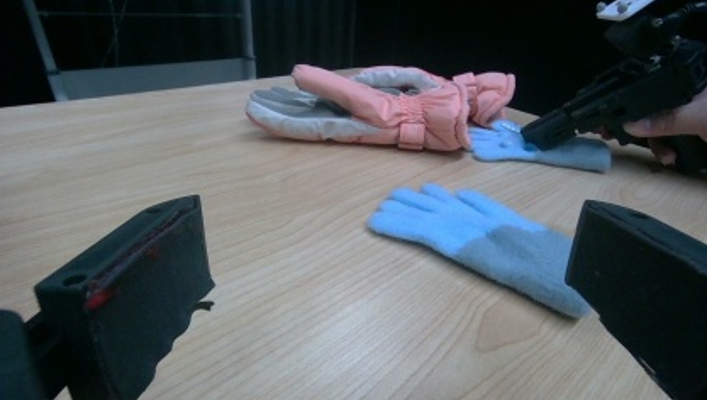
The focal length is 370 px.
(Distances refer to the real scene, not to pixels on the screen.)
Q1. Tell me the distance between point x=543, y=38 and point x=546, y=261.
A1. Roughly 24.9 inches.

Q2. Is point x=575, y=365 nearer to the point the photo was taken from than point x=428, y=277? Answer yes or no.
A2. Yes.

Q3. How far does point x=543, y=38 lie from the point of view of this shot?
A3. Roughly 26.4 inches.

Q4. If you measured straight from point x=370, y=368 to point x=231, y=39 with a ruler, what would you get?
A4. Roughly 63.5 inches.

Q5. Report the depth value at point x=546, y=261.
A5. Roughly 7.5 inches.

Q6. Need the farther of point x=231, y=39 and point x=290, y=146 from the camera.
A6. Point x=231, y=39.

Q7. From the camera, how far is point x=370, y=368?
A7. Roughly 5.7 inches.

